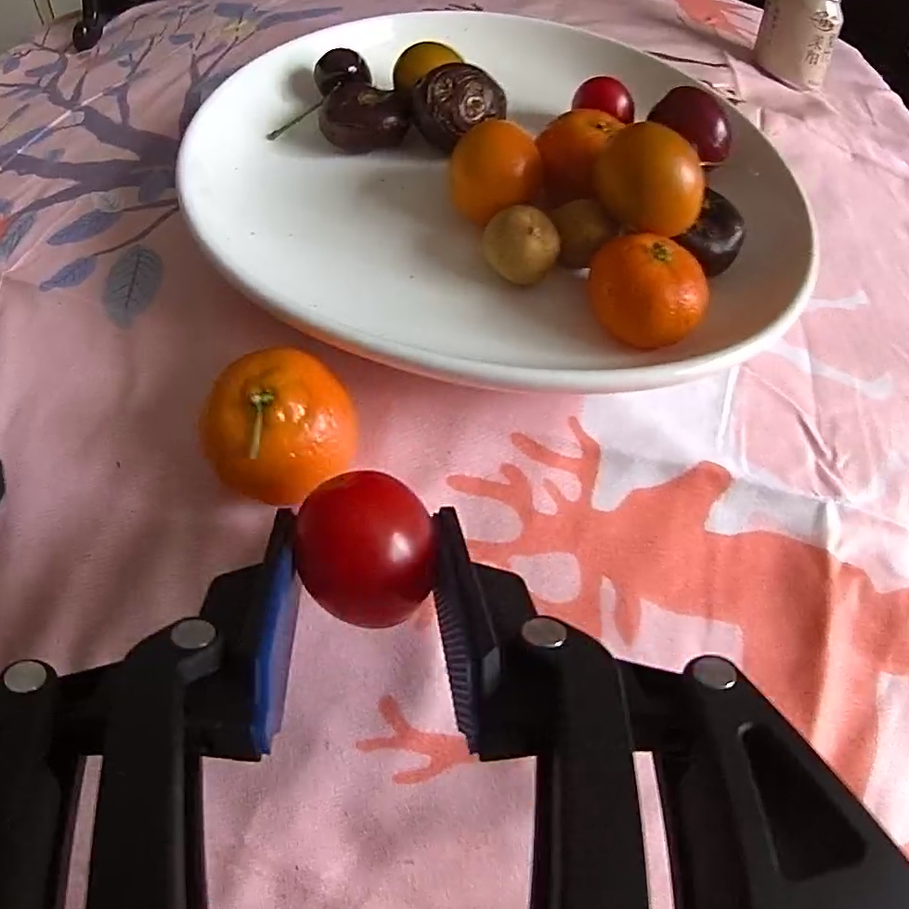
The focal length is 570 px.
I need the actual distance from the round orange fruit at <277, 426> to the red tomato at <365, 536>, not the on-screen one. 4 cm
Compared to 1.3 cm, is the red tomato at <365, 536> wider? Yes
distance camera the red tomato at <365, 536> 10 cm
Now find how far the white plate at <359, 251> is from the drink can at <798, 29>. 40 cm
